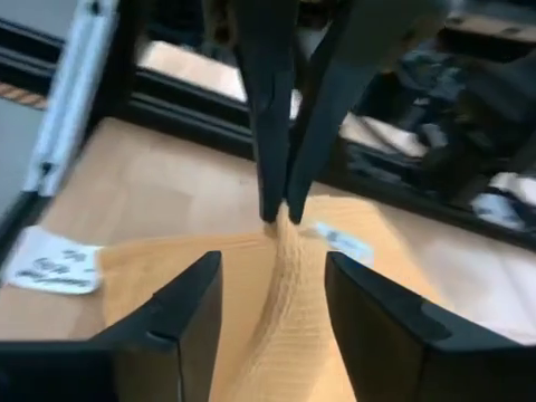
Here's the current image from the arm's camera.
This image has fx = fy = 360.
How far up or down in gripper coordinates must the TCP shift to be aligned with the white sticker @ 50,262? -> Move 0.052 m down.
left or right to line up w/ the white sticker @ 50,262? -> Pretty sure it's left.
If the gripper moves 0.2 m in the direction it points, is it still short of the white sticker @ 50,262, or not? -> No.
